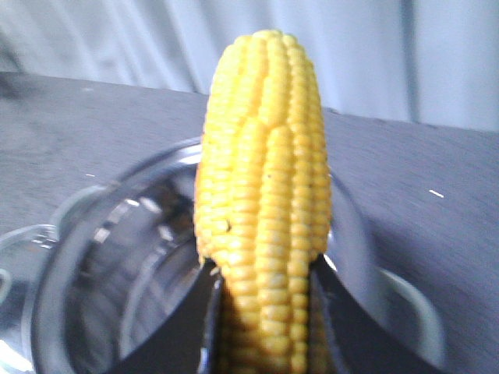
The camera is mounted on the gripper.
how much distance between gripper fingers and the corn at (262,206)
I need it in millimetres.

Around 28 millimetres, I'd say.

